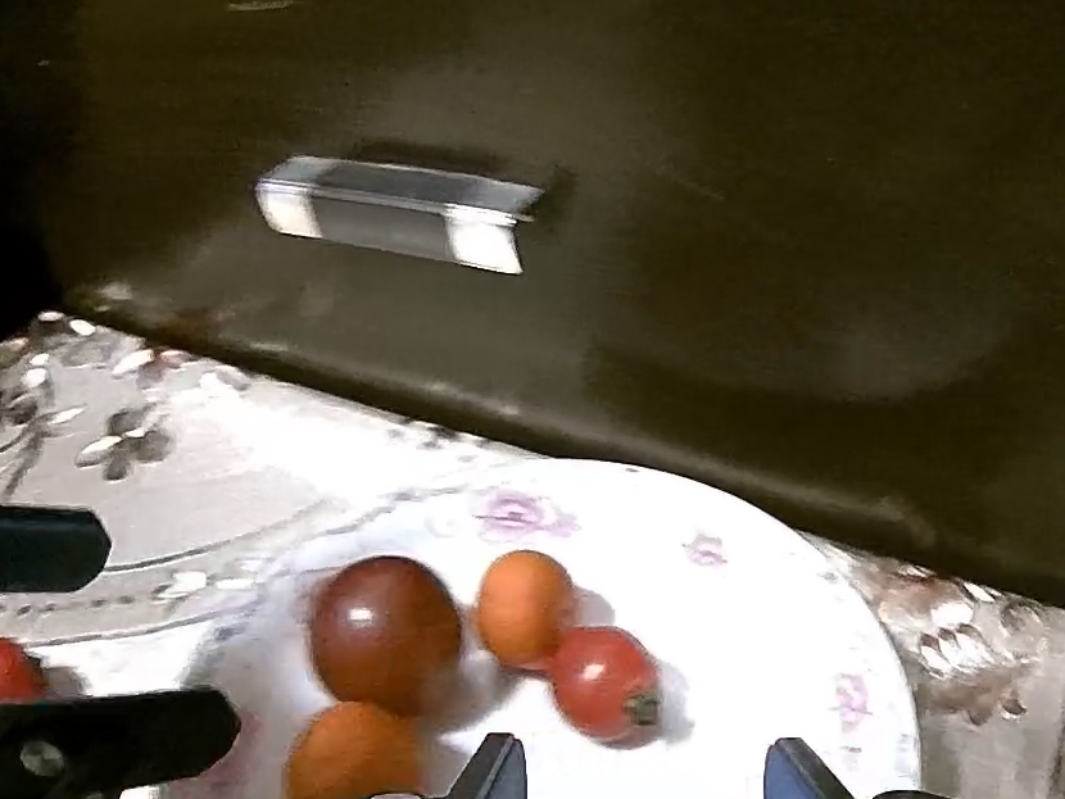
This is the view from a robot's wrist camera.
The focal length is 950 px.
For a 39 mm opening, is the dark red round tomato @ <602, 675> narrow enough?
yes
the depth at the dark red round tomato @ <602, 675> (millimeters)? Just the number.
226
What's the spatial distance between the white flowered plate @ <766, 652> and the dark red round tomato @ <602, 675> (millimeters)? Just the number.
46
